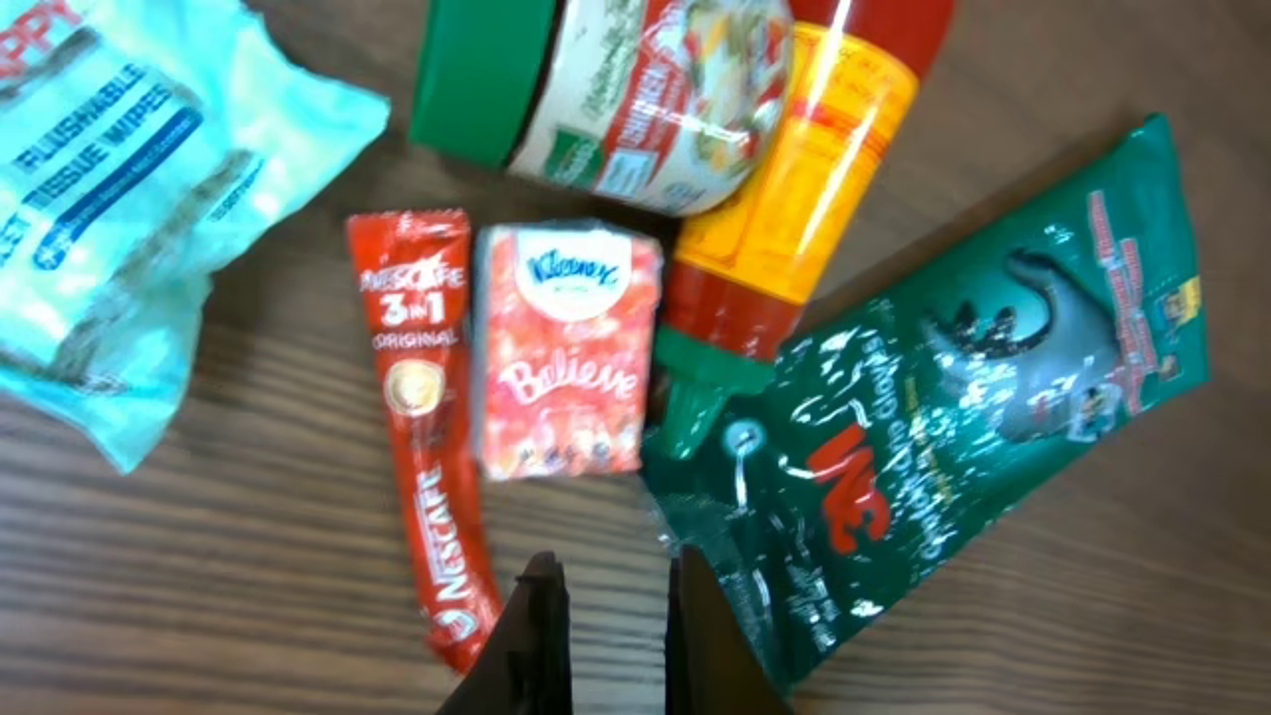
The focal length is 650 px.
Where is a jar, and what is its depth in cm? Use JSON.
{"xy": [610, 98], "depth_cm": 14.5}
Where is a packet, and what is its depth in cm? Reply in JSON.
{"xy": [938, 400], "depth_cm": 27.0}
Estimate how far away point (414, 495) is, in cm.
19.7
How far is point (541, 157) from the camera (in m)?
0.15
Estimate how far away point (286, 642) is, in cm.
20.4
